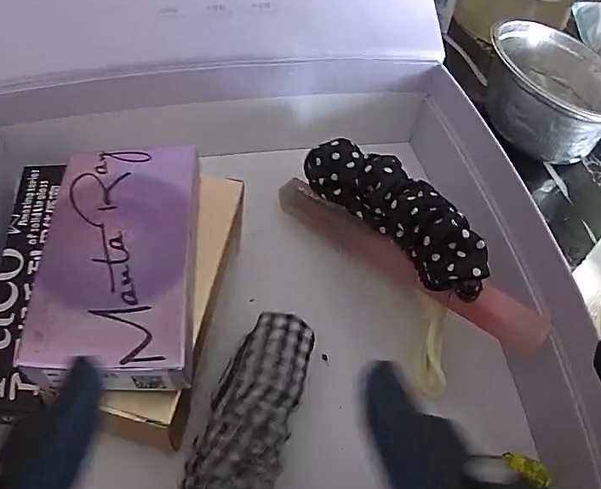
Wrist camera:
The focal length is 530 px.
Which one is closer up, pixel (278,419) or pixel (327,186)?
Pixel (278,419)
the depth at pixel (145,406)? Roughly is fine.
6 inches
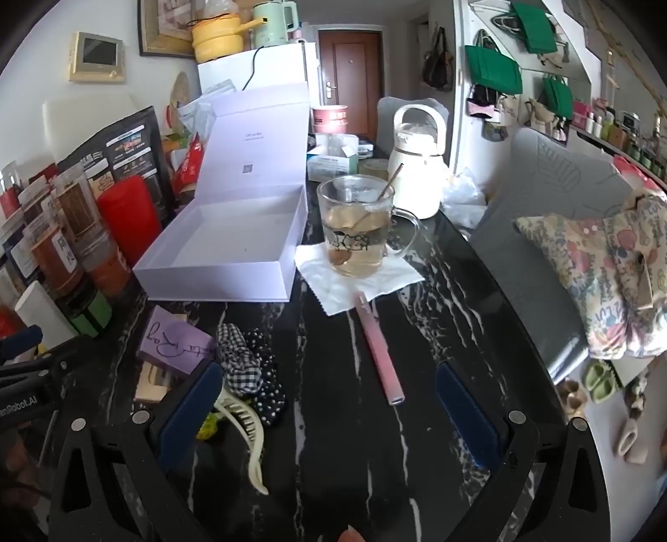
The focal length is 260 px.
Which one is closer up, pixel (436,301) or pixel (519,200)?
Pixel (436,301)
the depth at pixel (462,296)? Roughly is fine.
12 inches
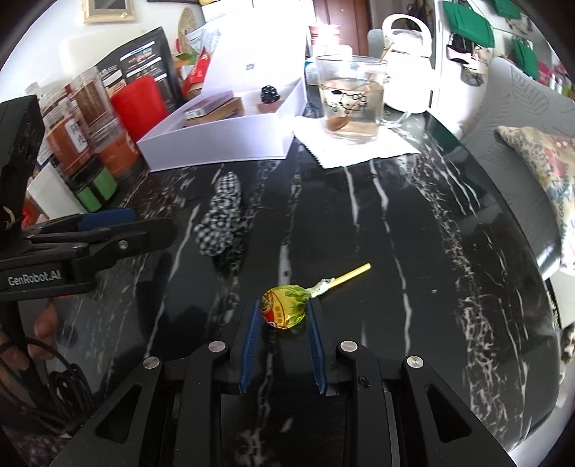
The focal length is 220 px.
Which one is closer up, pixel (386,106) or pixel (117,335)?
Pixel (117,335)
the depth at pixel (403,107)? Roughly is fine.
12 inches
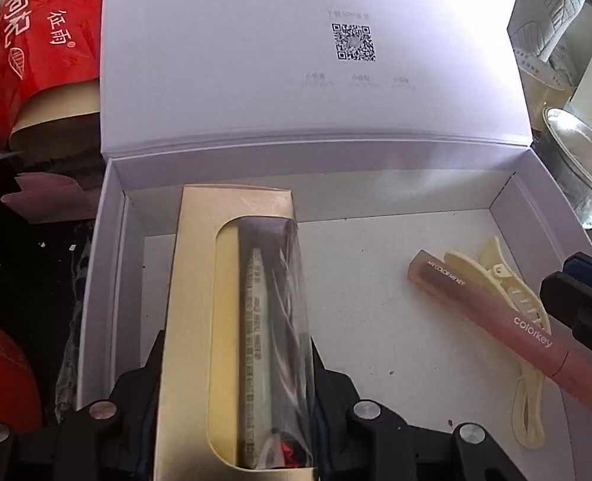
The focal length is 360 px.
Which one is closer up, pixel (426,100) or pixel (253,369)?
Pixel (253,369)
the depth at pixel (94,298)? Roughly is fine.
4 inches
